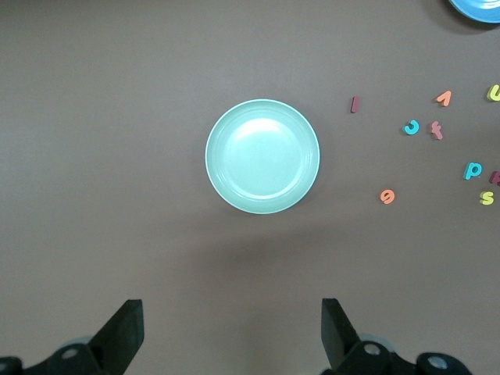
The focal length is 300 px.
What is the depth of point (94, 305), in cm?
59.5
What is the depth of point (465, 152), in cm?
54.3
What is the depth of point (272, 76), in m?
0.52
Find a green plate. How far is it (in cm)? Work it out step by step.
Location: (262, 157)
Endpoints: (262, 99), (262, 214)
Size in pixels = 214 − 99 = 115 px
Actual size ≈ 19.8 cm
Depth = focal length × actual size ÷ size in pixels = 300 × 19.8 ÷ 115 = 51.7 cm
